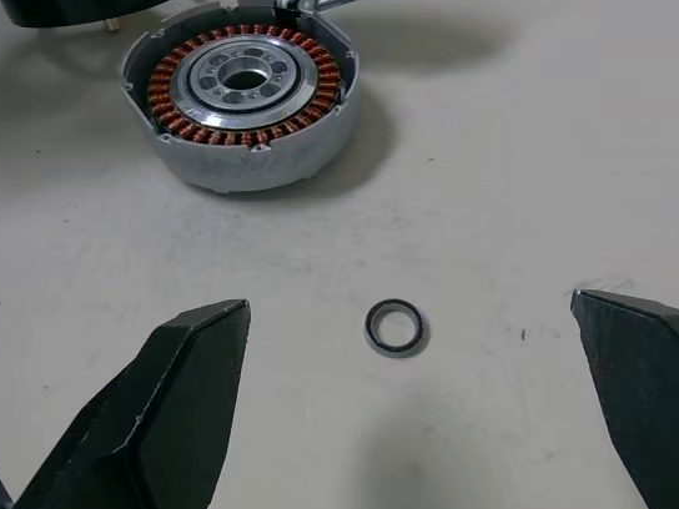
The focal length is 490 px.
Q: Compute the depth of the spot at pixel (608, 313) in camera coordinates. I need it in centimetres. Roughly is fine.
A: 9 centimetres
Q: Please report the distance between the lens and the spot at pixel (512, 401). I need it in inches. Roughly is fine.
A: 6 inches
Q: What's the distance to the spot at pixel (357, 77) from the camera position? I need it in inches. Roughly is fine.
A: 7 inches
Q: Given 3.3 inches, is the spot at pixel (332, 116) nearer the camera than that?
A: no
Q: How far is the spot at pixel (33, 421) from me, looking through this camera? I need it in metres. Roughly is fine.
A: 0.15 metres
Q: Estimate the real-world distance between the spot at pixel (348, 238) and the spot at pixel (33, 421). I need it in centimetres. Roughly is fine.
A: 11 centimetres
